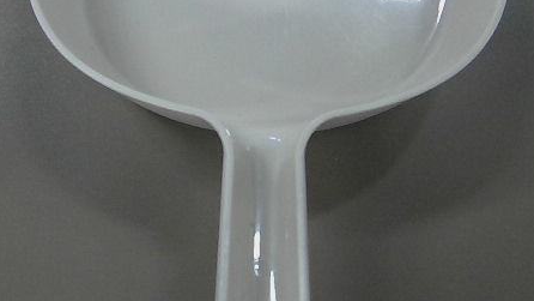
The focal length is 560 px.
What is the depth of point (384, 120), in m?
0.275
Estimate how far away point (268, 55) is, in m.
0.282
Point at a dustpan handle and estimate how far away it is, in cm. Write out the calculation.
Position in the image: (262, 277)
Edges: (218, 264), (307, 264)
Span in pixels = 307 - 218 = 89 px
Real span ≈ 3.0 cm
Distance = focal length × real span / span in pixels = 560 × 3.0 / 89 = 18.9 cm
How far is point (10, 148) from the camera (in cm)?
27.1
